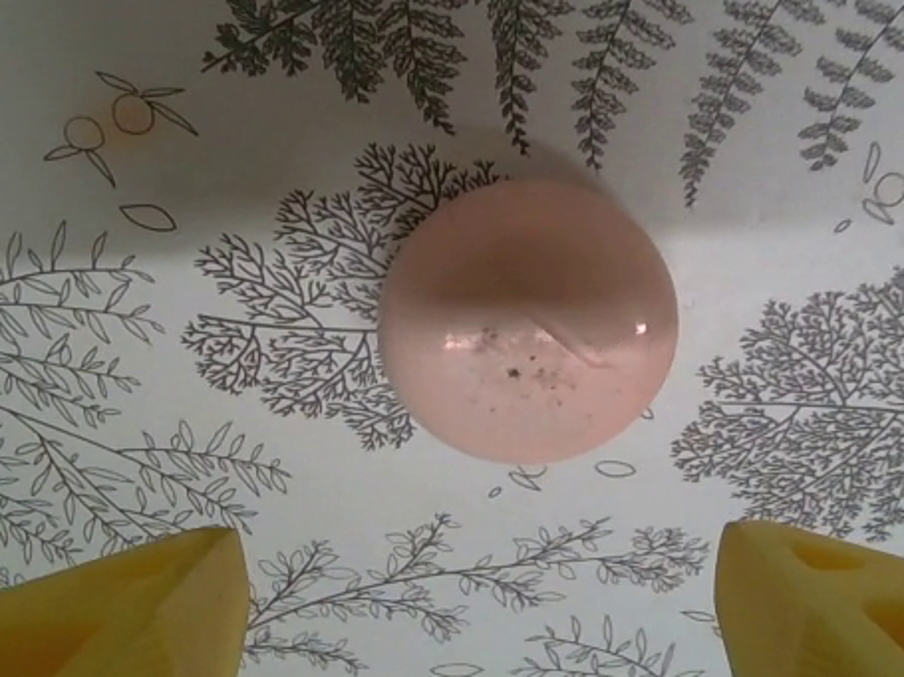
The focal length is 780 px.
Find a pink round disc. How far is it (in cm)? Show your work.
Pixel: (529, 302)
Opposite edges: (380, 321), (676, 321)
Apparent size = 676 - 380 = 296 px
True size ~ 4.8 cm
Depth = focal length * true size / apparent size = 780 * 4.8 / 296 = 12.6 cm
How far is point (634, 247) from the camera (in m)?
0.123
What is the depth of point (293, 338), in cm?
14.2
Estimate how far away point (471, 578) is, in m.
0.165
